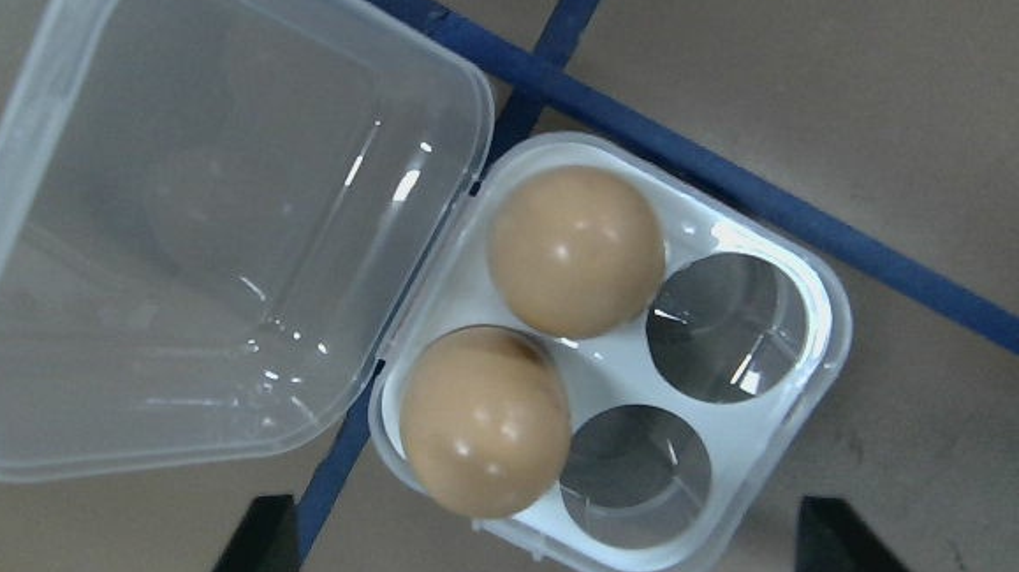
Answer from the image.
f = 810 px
In the photo, is the egg tray near (692,395) right or left of the brown egg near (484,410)? right
Do you think the brown egg is too wide for the gripper fingers if they open to 91 millimetres? Reply YES or NO. NO
